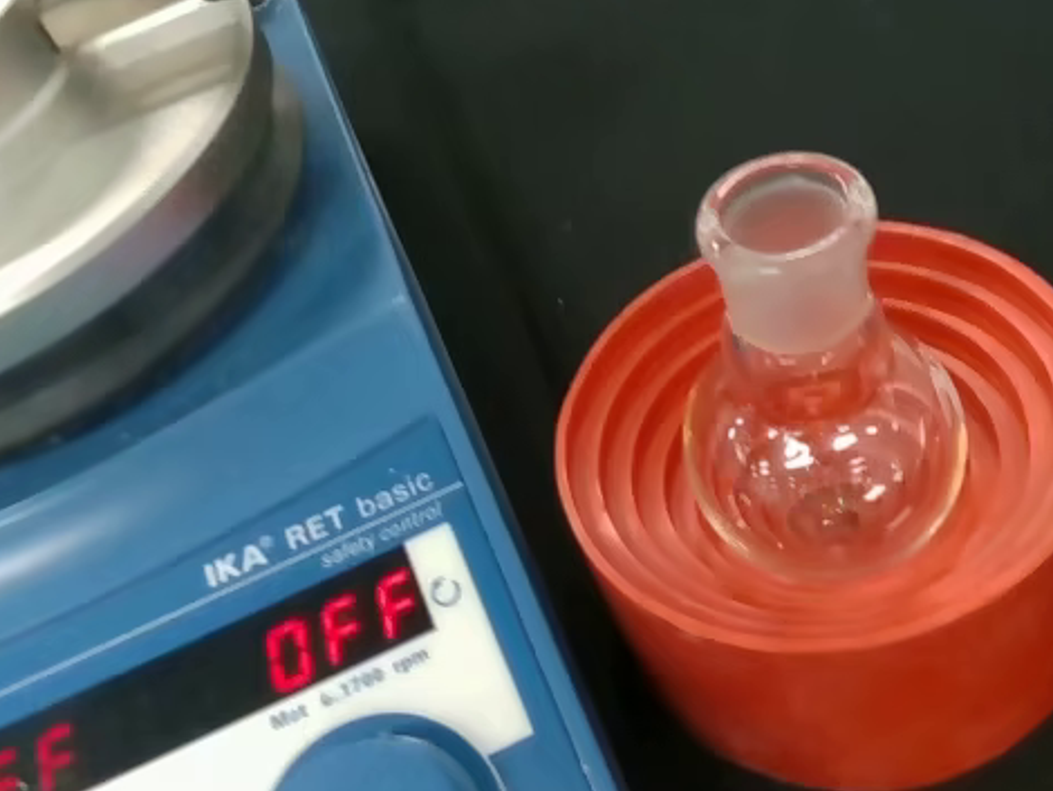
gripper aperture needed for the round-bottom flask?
3.9 centimetres
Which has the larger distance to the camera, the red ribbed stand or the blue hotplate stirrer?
The blue hotplate stirrer
